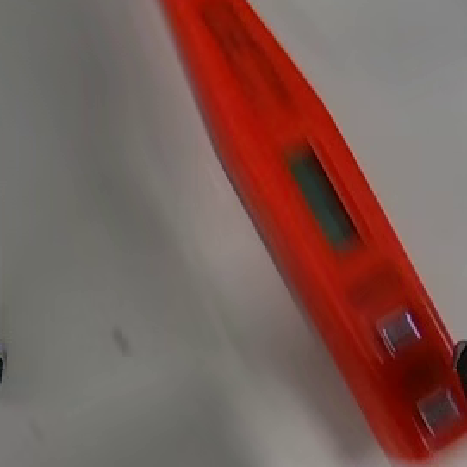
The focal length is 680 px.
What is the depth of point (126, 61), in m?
0.109
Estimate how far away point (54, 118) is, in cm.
10.6
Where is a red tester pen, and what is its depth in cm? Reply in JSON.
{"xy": [316, 209], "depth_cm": 10.1}
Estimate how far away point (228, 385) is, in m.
0.113
